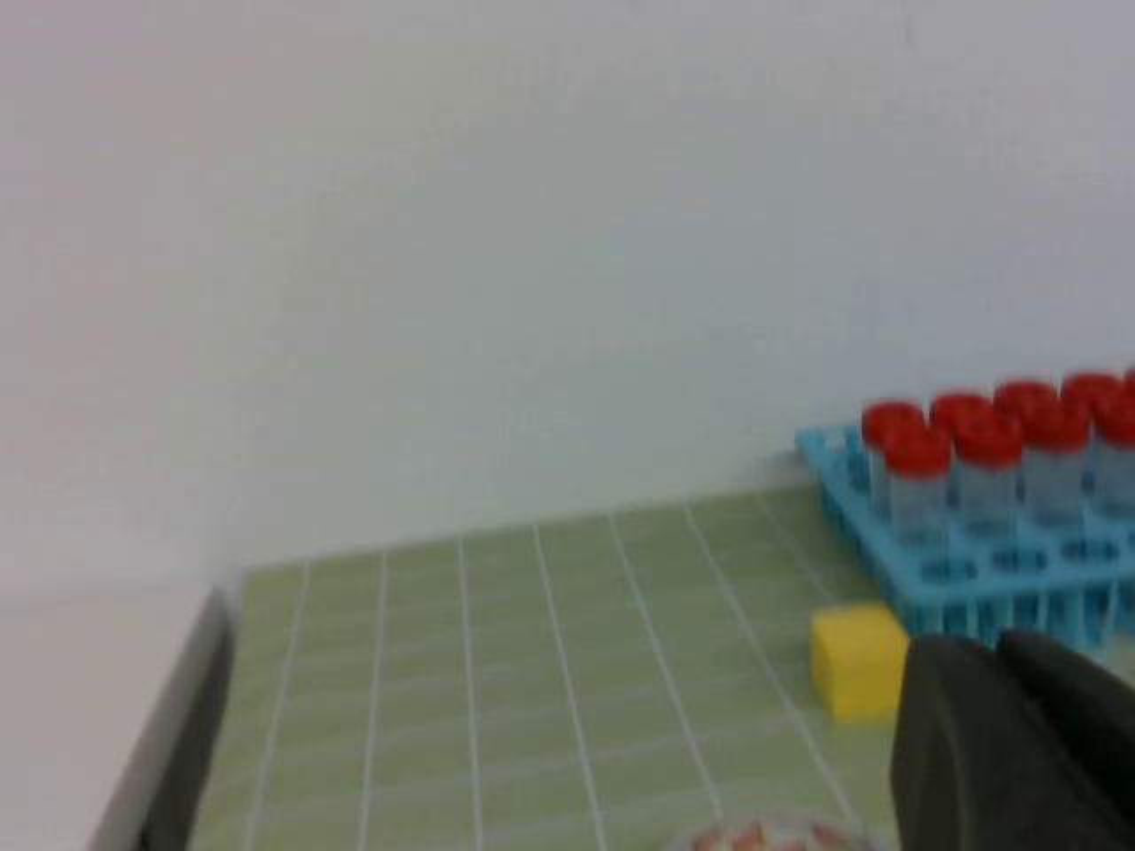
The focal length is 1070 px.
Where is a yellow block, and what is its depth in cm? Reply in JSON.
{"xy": [859, 660], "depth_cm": 51.0}
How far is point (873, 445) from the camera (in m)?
0.57
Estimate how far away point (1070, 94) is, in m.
0.63
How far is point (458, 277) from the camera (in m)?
0.66
